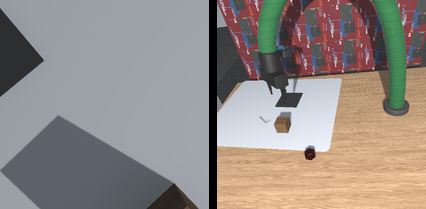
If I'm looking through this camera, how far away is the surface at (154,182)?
0.250 m
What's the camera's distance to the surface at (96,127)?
0.248 m
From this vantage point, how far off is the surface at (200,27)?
0.242 m
